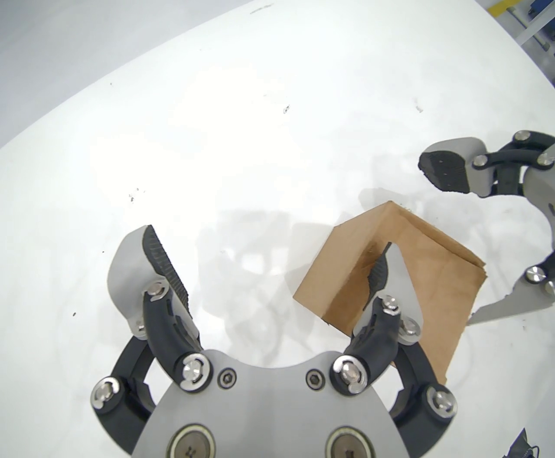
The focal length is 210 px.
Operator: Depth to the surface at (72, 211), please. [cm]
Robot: The camera sees the surface at (72, 211) at a depth of 18.0 cm.
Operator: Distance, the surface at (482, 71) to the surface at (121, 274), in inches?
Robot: The direct distance between the surface at (482, 71) and the surface at (121, 274) works out to 18.4 in.
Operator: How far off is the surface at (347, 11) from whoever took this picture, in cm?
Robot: The range from the camera to the surface at (347, 11) is 24.6 cm.
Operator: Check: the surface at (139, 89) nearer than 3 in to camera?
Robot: Nope
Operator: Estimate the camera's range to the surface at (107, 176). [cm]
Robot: The distance between the lens and the surface at (107, 176) is 18.8 cm.
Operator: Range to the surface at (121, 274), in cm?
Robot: Seen from the camera, the surface at (121, 274) lies at a depth of 7.9 cm.
